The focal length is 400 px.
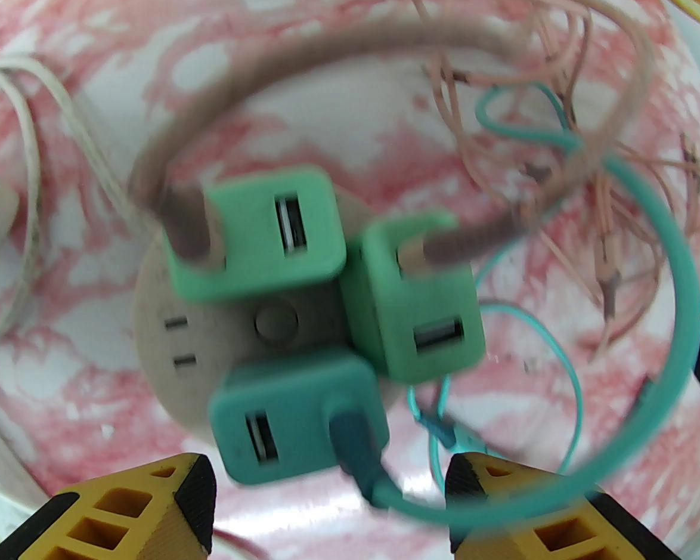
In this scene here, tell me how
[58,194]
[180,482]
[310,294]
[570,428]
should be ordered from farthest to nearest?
[570,428], [58,194], [310,294], [180,482]

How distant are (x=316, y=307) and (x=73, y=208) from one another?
0.121 m

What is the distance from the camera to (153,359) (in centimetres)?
12.0

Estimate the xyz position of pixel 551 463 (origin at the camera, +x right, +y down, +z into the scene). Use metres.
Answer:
(0.110, 0.098, 0.179)

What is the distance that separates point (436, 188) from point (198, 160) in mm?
103

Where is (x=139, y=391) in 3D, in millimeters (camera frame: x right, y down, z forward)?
(-87, 47, 146)

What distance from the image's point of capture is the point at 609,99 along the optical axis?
20.1cm

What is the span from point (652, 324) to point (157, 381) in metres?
0.269

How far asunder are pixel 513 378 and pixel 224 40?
0.211 metres

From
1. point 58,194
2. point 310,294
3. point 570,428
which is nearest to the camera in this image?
point 310,294

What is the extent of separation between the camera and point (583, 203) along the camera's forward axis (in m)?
0.189

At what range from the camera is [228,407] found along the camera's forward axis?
8.2 centimetres

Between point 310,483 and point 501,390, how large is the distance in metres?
0.096

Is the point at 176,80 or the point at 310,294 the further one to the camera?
the point at 176,80

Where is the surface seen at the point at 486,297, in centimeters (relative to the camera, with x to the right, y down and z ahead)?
(6.1, 0.8, 17.5)

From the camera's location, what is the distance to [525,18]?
0.192 m

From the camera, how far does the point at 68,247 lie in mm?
143

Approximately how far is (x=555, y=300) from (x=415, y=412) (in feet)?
0.297

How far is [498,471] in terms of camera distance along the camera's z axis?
7.8 centimetres

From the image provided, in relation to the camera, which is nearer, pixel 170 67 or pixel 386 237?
pixel 386 237

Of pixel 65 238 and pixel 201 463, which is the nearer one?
pixel 201 463

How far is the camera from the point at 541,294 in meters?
0.180

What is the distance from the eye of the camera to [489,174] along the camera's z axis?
0.178m
